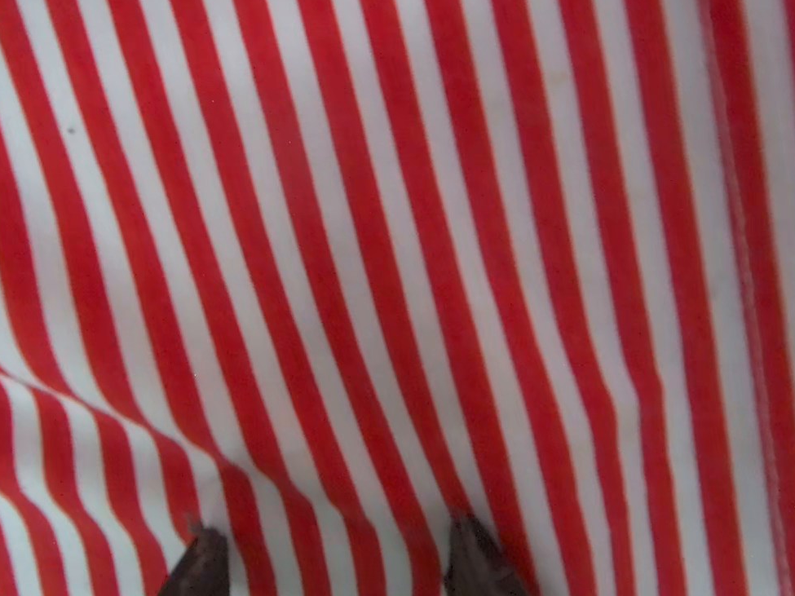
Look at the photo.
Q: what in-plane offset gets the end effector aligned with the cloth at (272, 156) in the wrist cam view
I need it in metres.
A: 0.009 m left, 0.060 m up
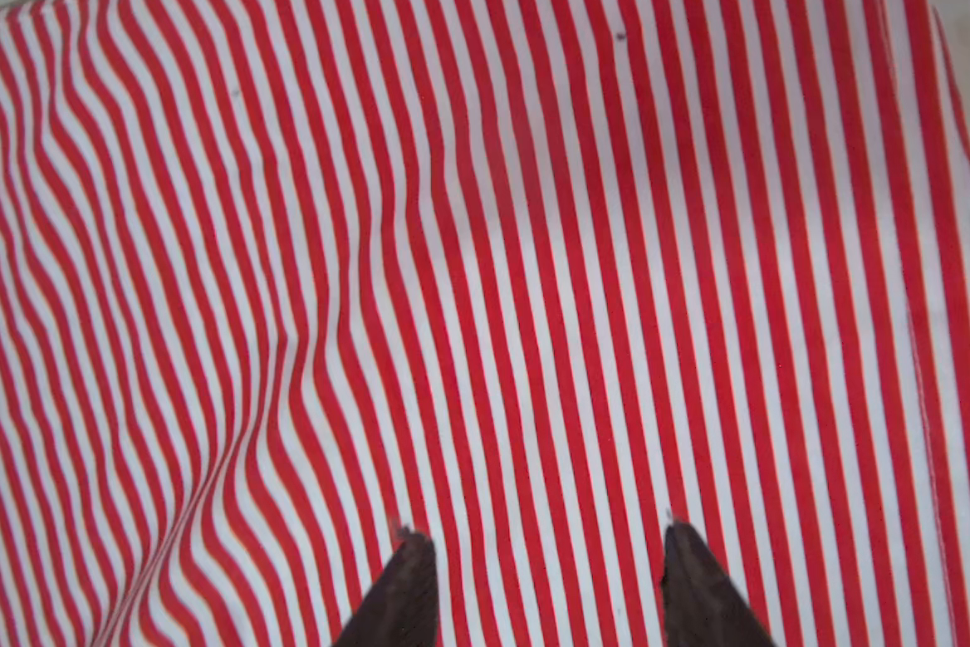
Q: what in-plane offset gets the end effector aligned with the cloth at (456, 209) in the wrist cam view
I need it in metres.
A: 0.027 m left, 0.017 m up
